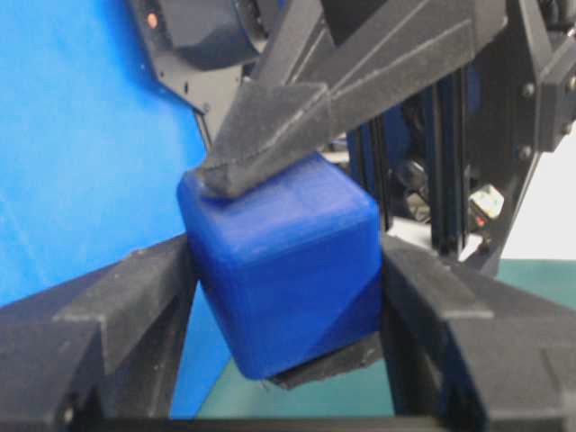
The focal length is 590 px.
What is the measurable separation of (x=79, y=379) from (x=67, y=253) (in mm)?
382

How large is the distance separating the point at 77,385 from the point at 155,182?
0.47 metres

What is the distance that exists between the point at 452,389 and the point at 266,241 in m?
0.05

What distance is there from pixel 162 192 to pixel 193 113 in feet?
0.32

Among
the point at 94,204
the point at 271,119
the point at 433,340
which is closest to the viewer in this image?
the point at 433,340

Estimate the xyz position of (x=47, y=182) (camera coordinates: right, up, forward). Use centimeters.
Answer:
(-17.2, 3.0, 42.3)

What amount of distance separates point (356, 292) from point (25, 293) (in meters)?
0.34

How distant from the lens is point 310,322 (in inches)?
5.14

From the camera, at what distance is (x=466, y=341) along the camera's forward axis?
0.09 m

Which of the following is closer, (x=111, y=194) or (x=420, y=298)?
(x=420, y=298)

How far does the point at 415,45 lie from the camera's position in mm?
133

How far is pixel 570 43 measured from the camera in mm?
205

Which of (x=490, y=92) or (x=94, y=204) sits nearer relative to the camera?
(x=490, y=92)

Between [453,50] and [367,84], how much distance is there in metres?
0.03

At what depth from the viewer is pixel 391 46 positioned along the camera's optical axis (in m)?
0.13

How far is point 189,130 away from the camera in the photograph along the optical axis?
1.917 ft

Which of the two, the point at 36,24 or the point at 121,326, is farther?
the point at 36,24

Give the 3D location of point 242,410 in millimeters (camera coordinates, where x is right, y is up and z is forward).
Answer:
(-43, -192, 598)

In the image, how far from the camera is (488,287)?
0.343ft

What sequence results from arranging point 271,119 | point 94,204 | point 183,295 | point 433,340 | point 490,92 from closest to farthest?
point 433,340, point 271,119, point 183,295, point 490,92, point 94,204

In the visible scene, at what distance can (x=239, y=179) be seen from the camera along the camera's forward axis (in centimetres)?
12.1

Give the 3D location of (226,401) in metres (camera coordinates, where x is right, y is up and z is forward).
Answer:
(-0.061, -0.186, 0.608)

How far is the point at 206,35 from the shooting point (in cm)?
52.6
